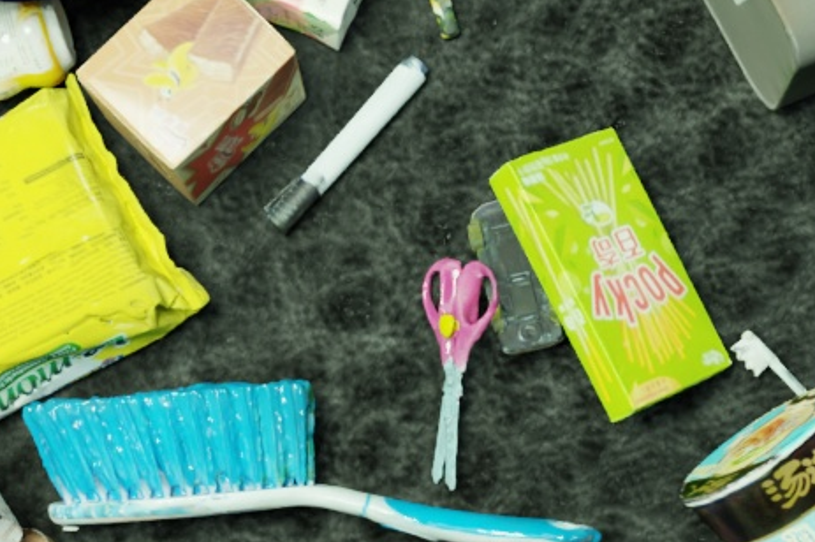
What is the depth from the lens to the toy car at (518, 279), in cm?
93.1
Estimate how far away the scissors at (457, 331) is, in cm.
91.6
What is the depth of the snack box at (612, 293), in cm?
91.8
